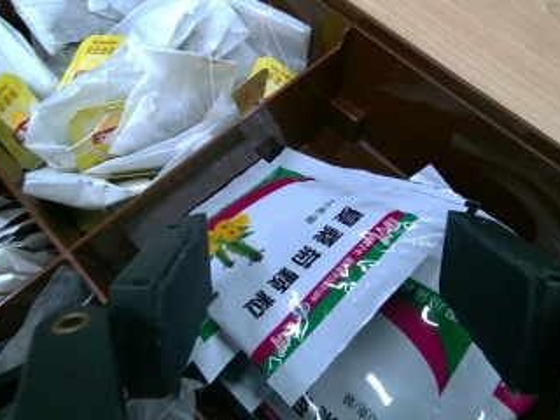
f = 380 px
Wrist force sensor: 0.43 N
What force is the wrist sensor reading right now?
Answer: 0.43 N
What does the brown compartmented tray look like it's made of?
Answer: Plastic, it seems
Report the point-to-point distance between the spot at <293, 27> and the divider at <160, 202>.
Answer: 9 centimeters
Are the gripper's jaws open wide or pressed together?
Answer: Open wide
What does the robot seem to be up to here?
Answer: Picking up a packet from a tray
